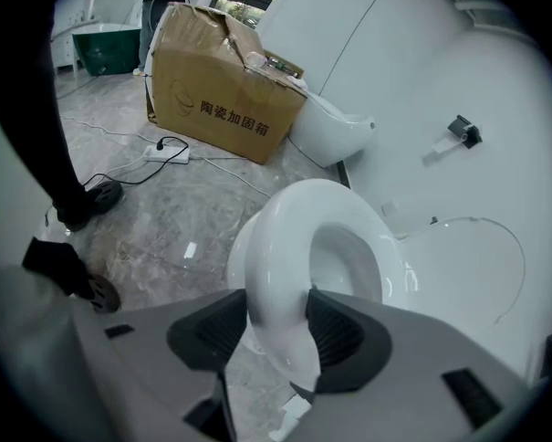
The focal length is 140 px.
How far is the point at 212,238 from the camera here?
1.685ft

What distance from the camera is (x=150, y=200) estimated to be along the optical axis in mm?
435

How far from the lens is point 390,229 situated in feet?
2.33

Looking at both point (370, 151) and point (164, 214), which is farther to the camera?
point (370, 151)

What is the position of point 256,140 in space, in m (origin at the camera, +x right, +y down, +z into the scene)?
(-0.101, -0.432, 0.670)

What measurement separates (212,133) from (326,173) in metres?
1.02

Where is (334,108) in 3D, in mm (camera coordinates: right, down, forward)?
(507, -977, 945)

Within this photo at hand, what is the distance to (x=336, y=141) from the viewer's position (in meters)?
0.95

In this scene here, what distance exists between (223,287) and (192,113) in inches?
32.22

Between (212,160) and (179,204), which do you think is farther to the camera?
(212,160)

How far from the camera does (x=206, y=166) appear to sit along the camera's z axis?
2.057 ft

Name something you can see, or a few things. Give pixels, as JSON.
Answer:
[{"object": "bowl", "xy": [233, 263]}]

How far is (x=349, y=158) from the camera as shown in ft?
4.26

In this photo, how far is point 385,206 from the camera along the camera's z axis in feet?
2.61

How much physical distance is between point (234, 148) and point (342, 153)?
876 millimetres

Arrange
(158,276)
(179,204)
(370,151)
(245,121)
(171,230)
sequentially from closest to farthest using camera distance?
1. (158,276)
2. (171,230)
3. (179,204)
4. (245,121)
5. (370,151)

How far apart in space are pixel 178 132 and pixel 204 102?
0.26 m

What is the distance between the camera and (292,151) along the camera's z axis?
1.09 meters
